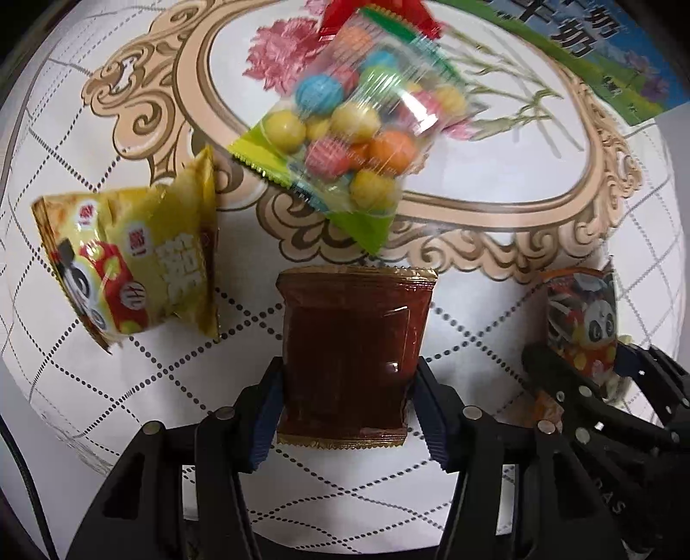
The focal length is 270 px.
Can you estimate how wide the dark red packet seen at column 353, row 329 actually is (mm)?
50 millimetres, roughly.
